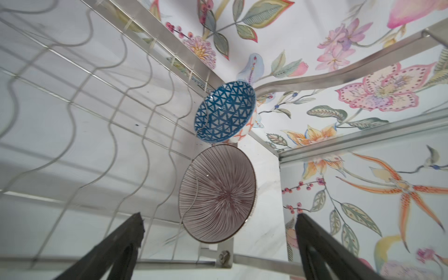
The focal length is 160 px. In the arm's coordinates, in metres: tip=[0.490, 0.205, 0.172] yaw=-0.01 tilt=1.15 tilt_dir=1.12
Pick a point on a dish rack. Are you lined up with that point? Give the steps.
Dish rack: pixel (84, 93)
Going straight down, the gripper lands at: (142, 223)
Offset right in the picture ≈ -0.087 m
Offset up in the picture ≈ 0.115 m
Picture right, in the arm's axes = (cos(yaw), sin(yaw)) = (cos(-0.01), sin(-0.01)) = (1.000, -0.010)
Picture up, in the arm's axes = (-sin(yaw), cos(yaw)) = (0.010, 1.000)
Move = offset right × picture right + offset up × picture up = -0.087 × (1.000, -0.010) + 0.115 × (0.010, 1.000) = (-0.086, 0.116) m
Target = tip + move = (0.490, 0.205) + (-0.086, 0.116) = (0.404, 0.321) m
Distance to move = √((-0.086)² + 0.116²) = 0.144 m
Lined up (within 0.02 m)? 0.144 ≥ 0.02, so no
